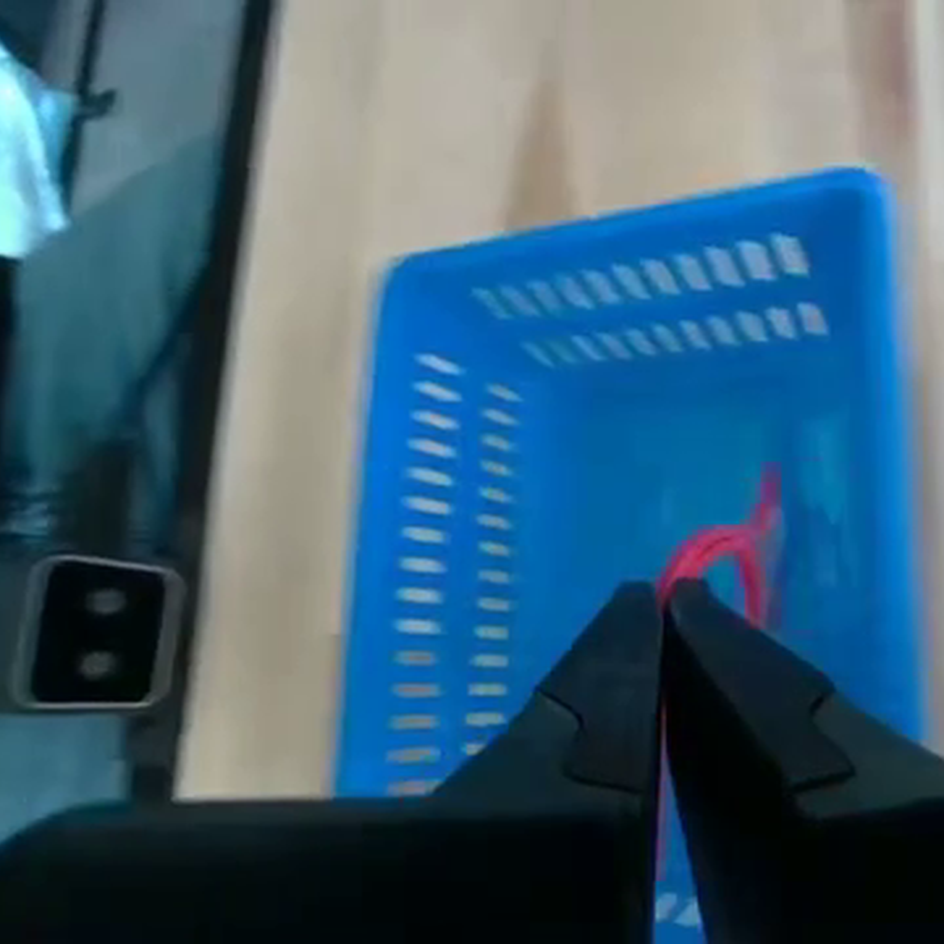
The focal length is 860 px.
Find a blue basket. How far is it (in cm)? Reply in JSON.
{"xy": [638, 355], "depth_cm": 21.9}
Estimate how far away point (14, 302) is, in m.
0.539
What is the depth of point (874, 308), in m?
0.150
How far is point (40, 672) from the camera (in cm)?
23.4
